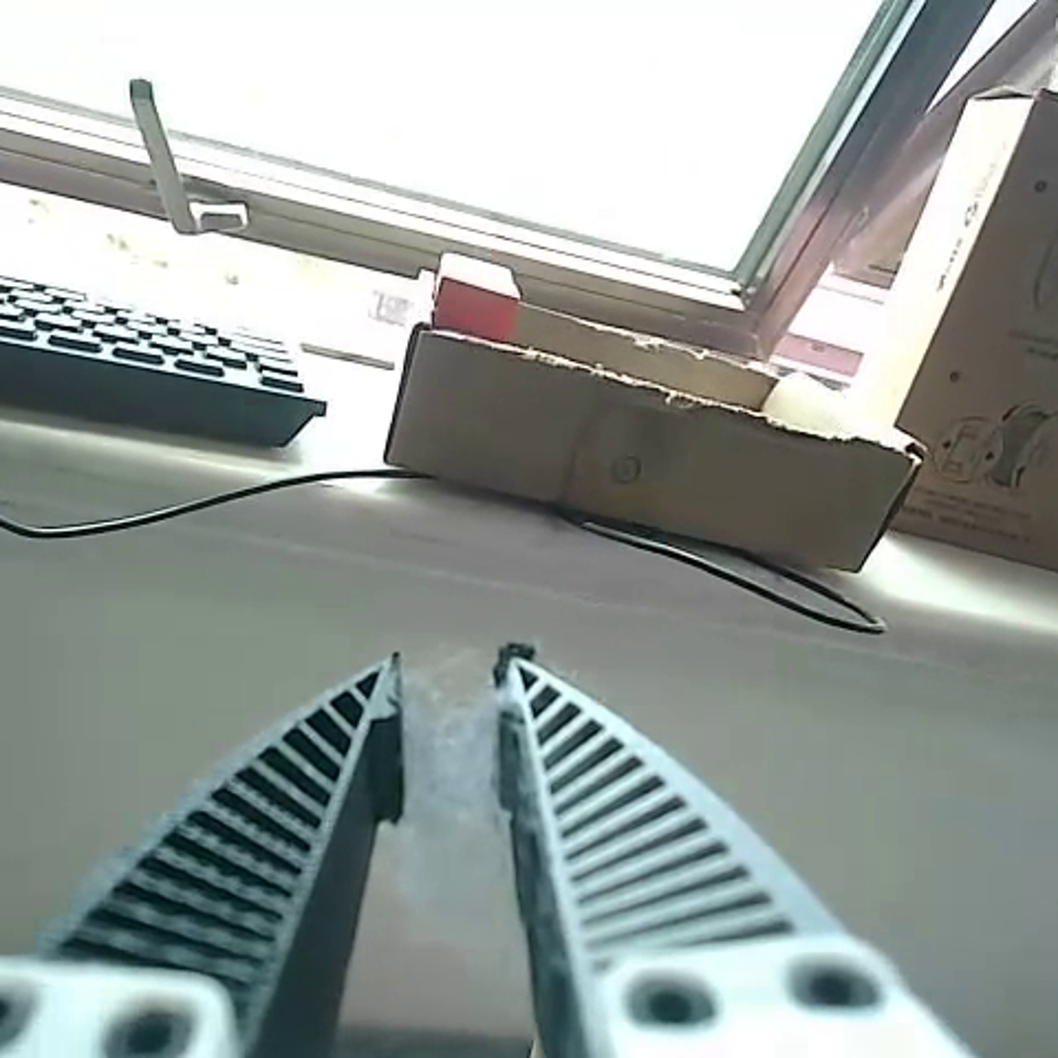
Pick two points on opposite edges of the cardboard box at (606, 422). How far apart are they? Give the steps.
Real size ≈ 18.2 cm
Edges: (405, 373), (901, 495)
Size in the image = sqrt((901 - 405)^2 + (495 - 373)^2) = 511 px
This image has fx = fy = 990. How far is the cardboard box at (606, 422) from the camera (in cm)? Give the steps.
Distance from the camera = focal length * real size / size in the image = 990 * 18.2 / 511 = 35.3 cm
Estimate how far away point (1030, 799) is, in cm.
45.5
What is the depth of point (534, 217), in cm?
73.3
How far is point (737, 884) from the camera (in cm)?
8.8
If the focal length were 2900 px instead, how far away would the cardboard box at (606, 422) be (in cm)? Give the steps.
Distance from the camera = focal length * real size / size in the image = 2900 * 18.2 / 511 = 103.3 cm
